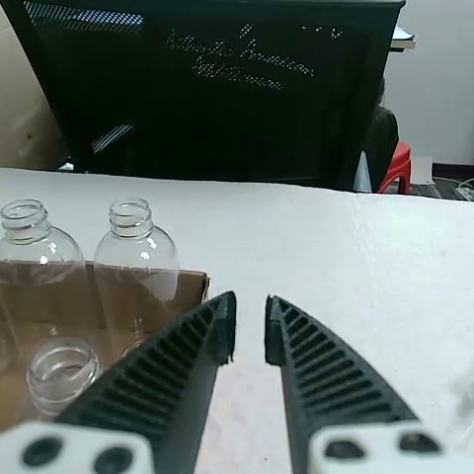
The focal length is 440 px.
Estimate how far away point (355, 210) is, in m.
0.450
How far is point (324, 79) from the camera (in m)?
0.549
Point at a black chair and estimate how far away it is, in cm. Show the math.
Pixel: (203, 79)
Edges: (44, 95), (375, 95)
Size in pixels = 375 - 44 = 331 px
True size ≈ 46.7 cm
Distance = focal length * true size / size in pixels = 440 * 46.7 / 331 = 62.1 cm
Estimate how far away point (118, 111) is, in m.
0.639
